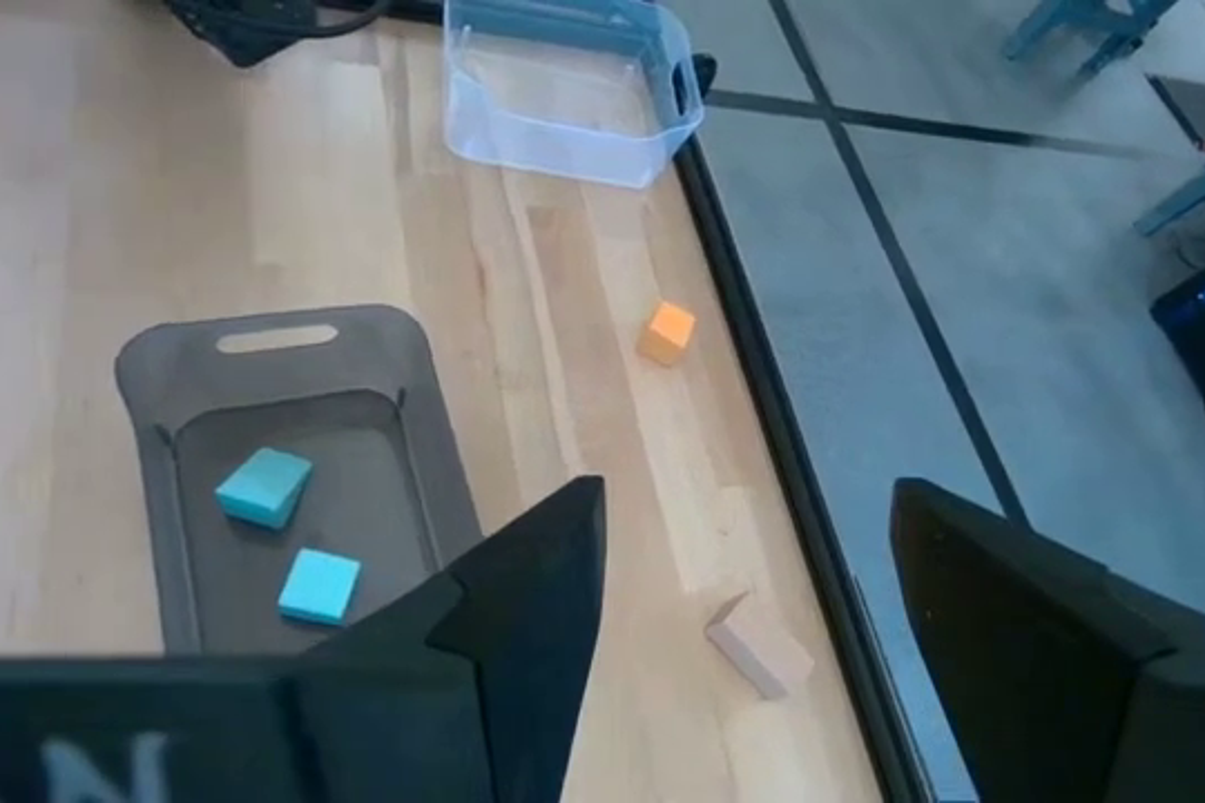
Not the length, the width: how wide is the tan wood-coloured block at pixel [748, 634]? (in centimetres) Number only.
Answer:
3.9
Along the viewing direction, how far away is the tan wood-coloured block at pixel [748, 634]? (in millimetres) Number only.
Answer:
451
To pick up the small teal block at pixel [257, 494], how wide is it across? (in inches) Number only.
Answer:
1.3
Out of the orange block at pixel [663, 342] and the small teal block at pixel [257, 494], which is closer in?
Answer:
small teal block
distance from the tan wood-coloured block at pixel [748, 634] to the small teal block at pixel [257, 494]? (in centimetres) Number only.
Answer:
29.1
